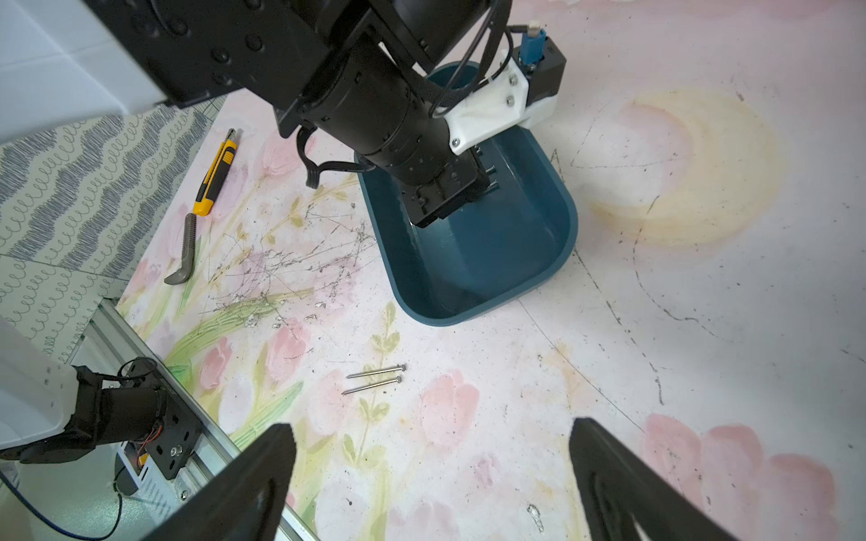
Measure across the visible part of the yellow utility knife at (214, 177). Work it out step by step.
Real span ≈ 14.5 cm
Edges: (197, 214), (235, 136)
Span in pixels = sqrt((235 - 197)^2 + (214 - 136)^2) = 87 px
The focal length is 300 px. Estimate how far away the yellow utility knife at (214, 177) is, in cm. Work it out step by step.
Depth = focal length * real span / span in pixels = 300 * 14.5 / 87 = 50.0 cm
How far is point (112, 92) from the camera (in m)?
0.12
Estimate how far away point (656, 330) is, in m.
0.25
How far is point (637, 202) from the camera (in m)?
0.28
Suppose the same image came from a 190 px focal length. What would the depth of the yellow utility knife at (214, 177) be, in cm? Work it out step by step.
Depth = focal length * real span / span in pixels = 190 * 14.5 / 87 = 31.7 cm
